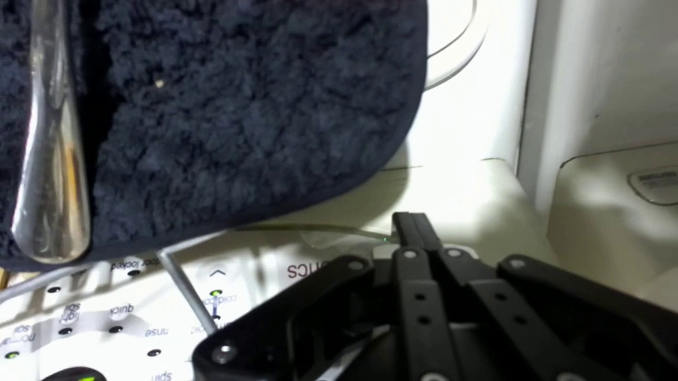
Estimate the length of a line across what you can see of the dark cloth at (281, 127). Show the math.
Real span ≈ 8.9 cm
Edge pixels: (83, 130), (410, 126)
Apparent span = √((410 - 83)² + (130 - 126)²) = 327 px
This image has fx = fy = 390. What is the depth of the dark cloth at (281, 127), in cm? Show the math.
Depth = focal length × real span / apparent span = 390 × 8.9 / 327 = 10.6 cm
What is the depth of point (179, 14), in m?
0.094
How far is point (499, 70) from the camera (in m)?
0.212
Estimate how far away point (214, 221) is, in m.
0.110
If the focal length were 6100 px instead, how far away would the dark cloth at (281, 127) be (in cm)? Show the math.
Depth = focal length × real span / apparent span = 6100 × 8.9 / 327 = 166.0 cm
